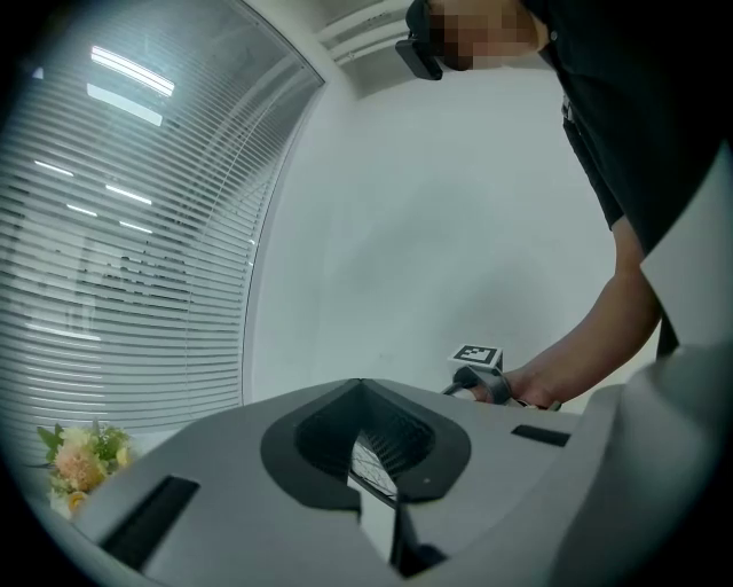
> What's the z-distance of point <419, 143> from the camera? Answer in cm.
59.0 centimetres.
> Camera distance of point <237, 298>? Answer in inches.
17.5 inches.
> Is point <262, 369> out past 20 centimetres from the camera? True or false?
True.
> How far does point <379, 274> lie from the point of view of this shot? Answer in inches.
24.2 inches.
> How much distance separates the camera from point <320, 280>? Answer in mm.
740 millimetres.
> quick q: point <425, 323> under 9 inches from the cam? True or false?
False.
